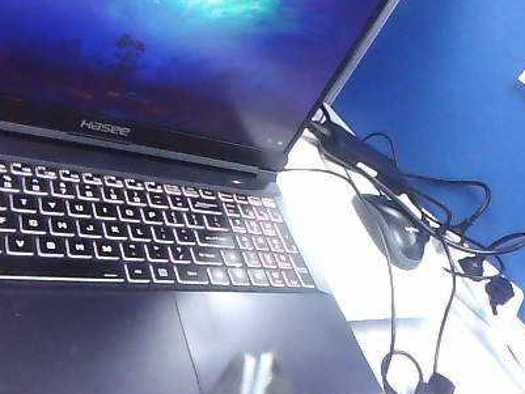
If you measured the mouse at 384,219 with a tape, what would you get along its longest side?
10.3 cm.
